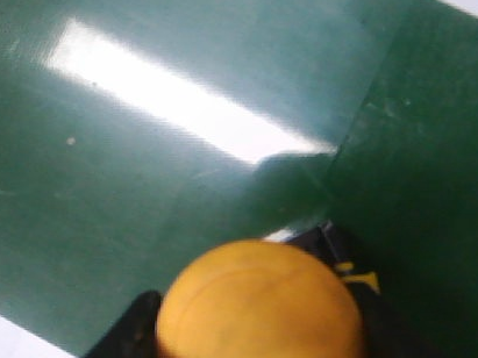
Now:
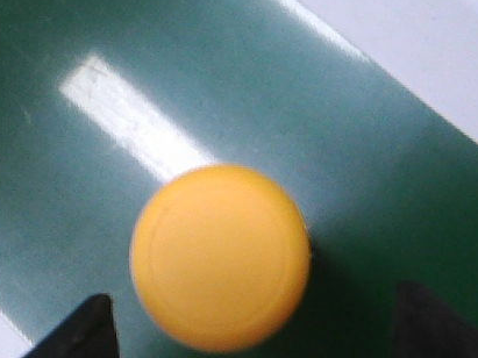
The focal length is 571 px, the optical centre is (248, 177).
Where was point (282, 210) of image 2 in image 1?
moved
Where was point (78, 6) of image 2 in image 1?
out of view
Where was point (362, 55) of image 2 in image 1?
out of view
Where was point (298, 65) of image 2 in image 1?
out of view
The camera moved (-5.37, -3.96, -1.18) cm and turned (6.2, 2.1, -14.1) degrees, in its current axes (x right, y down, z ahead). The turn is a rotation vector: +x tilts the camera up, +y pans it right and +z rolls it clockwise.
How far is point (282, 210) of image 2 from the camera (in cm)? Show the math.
In image 1: it moved, so can't triangulate
Depth ≈ 12.3 cm
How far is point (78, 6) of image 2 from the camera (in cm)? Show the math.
In image 1: out of view, so can't triangulate
Depth ≈ 21.1 cm
